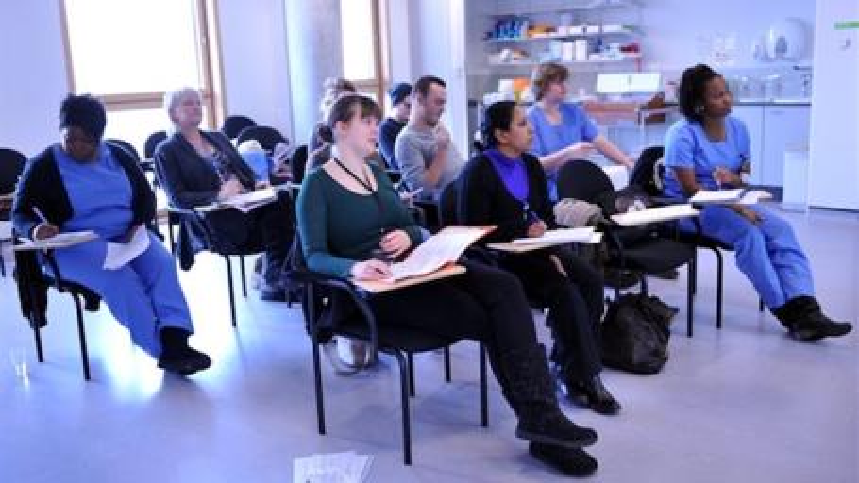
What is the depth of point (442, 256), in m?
2.543
